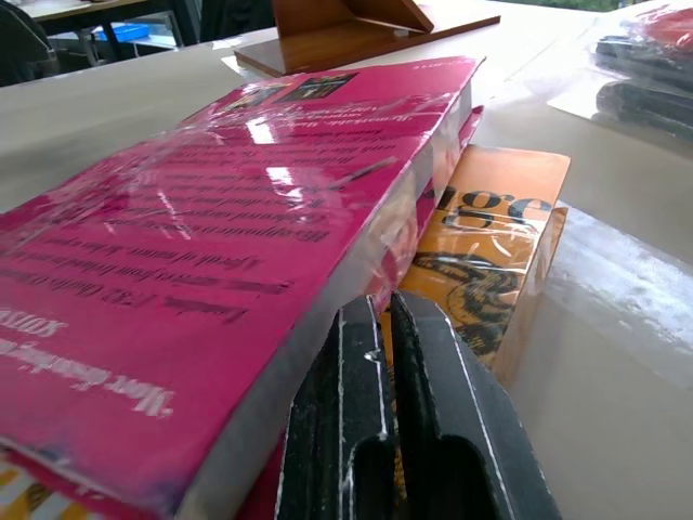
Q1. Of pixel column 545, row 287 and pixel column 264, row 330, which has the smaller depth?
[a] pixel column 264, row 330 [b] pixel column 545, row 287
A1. [a] pixel column 264, row 330

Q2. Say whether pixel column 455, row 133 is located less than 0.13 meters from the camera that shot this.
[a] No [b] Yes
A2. [a] No

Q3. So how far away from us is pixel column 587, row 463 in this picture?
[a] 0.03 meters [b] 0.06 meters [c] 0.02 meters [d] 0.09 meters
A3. [d] 0.09 meters

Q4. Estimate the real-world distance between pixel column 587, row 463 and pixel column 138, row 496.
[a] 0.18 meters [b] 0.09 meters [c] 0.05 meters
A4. [b] 0.09 meters

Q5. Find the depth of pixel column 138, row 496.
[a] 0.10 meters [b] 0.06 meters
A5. [b] 0.06 meters

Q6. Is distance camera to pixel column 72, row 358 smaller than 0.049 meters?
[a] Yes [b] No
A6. [b] No

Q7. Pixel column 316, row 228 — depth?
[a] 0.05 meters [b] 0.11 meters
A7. [b] 0.11 meters

